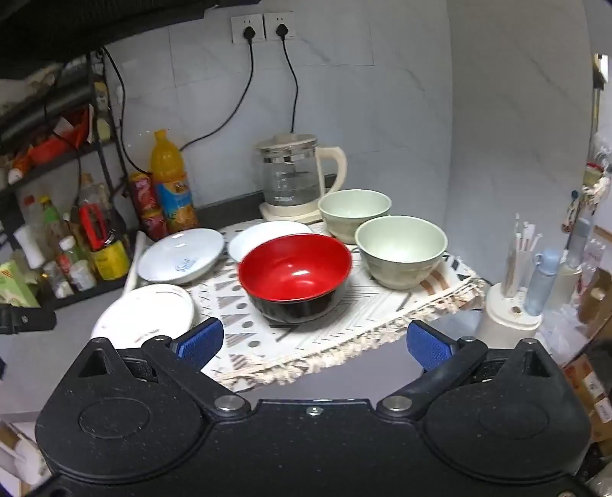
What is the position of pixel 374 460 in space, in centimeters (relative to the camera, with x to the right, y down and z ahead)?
(1.1, 3.7, 4.1)

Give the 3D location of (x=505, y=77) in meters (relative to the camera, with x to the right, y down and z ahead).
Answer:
(0.613, -0.571, 0.641)

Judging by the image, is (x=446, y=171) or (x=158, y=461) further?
(x=446, y=171)

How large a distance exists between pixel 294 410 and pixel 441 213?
4.022ft

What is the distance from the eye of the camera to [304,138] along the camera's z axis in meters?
0.608

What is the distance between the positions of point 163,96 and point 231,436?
74.1 centimetres

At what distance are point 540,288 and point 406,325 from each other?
49.5 cm

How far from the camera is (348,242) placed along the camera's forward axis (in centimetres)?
56.2

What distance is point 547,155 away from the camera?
620mm

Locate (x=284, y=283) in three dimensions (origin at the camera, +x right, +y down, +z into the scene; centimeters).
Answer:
(-5.0, 4.6, 45.3)

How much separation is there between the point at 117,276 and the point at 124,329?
0.169 meters

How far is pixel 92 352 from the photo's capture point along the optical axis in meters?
0.068

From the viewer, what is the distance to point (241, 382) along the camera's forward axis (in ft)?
1.138

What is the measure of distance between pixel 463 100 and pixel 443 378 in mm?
1107

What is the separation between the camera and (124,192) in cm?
57.5

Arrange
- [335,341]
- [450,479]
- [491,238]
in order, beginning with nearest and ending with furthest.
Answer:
[450,479]
[335,341]
[491,238]

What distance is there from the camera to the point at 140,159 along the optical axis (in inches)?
23.33

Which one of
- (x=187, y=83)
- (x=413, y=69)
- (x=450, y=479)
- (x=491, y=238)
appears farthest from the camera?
(x=491, y=238)

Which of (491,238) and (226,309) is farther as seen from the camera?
(491,238)

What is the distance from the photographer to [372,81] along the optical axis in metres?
0.743

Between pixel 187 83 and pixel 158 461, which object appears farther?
pixel 187 83

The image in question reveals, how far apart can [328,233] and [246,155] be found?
0.320 metres

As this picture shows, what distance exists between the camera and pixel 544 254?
0.558 meters
